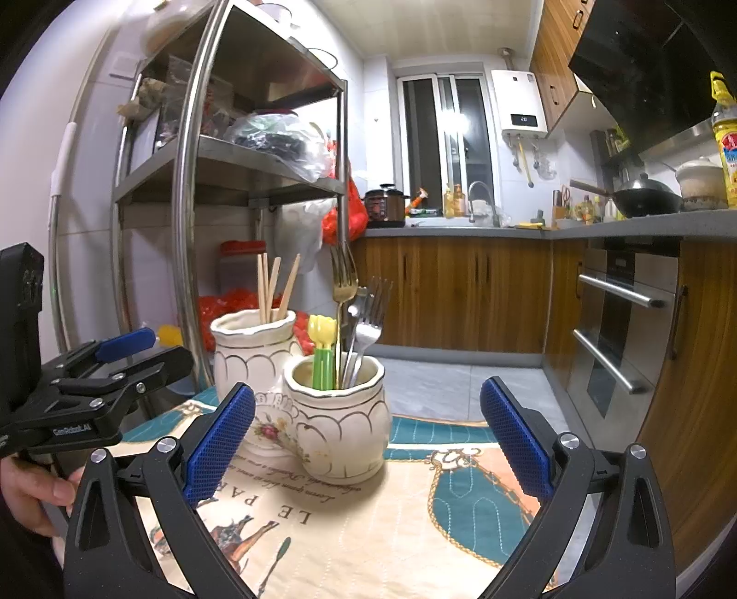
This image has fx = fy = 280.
Locate a gold fork and estimate the distance from the camera (mm). Answer: (343, 281), 266 millimetres
Find a steel shelf rack and give the pixel. Answer: (184, 207)
